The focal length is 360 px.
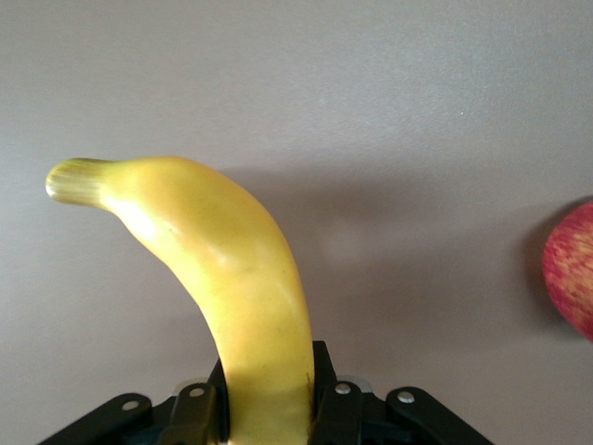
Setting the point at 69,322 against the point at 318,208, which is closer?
the point at 318,208

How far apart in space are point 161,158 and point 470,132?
5.51 inches

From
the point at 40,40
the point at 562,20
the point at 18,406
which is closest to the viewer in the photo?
the point at 562,20

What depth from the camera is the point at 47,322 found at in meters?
0.224

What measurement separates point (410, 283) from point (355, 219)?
45 millimetres

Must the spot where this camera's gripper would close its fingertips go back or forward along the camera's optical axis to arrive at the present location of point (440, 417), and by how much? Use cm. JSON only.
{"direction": "back", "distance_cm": 6.4}

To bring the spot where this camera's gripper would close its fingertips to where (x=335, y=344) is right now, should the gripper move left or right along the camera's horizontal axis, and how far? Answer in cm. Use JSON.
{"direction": "right", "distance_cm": 3.1}

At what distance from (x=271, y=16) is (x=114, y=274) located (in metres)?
0.166

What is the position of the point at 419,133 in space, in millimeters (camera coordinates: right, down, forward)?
(58, -45, 174)

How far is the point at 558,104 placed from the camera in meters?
0.165

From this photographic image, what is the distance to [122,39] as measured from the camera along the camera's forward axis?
0.182 metres

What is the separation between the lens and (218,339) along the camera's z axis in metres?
0.120

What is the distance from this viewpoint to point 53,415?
239mm

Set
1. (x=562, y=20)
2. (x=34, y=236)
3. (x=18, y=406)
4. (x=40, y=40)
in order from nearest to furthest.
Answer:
(x=562, y=20) < (x=40, y=40) < (x=34, y=236) < (x=18, y=406)

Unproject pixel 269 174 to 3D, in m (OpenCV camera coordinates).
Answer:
(-0.016, -0.027, 0.187)

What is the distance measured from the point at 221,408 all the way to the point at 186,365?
10.7 cm

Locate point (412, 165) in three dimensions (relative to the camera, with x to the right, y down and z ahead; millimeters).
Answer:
(56, -30, 177)

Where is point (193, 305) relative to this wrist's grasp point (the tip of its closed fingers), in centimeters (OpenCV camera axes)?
(-5.2, -1.6, 4.5)

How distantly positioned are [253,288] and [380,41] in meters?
0.131

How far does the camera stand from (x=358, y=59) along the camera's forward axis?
17.1 cm

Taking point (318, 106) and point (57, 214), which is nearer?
point (318, 106)

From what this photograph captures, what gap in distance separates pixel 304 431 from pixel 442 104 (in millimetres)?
152

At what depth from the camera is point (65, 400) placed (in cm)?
23.5

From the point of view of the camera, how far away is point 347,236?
0.616ft

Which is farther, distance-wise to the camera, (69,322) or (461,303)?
(69,322)

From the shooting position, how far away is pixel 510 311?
187 millimetres

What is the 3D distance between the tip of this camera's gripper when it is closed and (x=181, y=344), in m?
0.080
